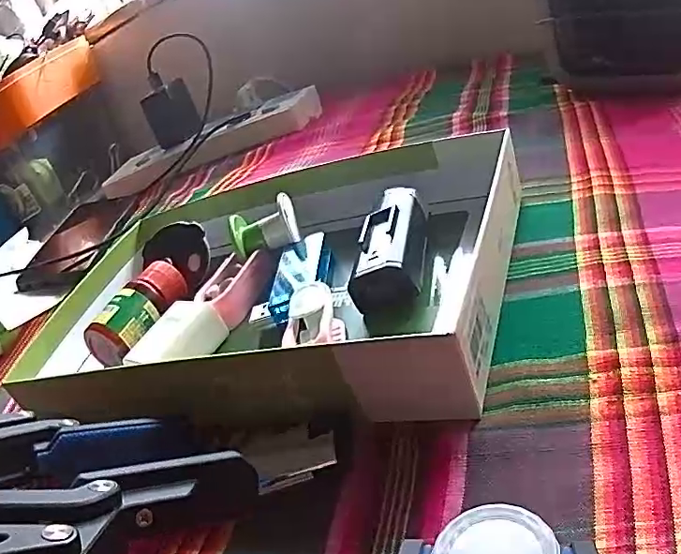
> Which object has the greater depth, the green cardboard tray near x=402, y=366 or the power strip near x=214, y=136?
The power strip, it's more distant.
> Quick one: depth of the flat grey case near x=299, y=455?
About 17.9 centimetres.
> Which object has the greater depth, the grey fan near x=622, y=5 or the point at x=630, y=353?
The grey fan near x=622, y=5, I'd say.
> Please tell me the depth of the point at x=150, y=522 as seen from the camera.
Roughly 13.3 centimetres from the viewpoint.
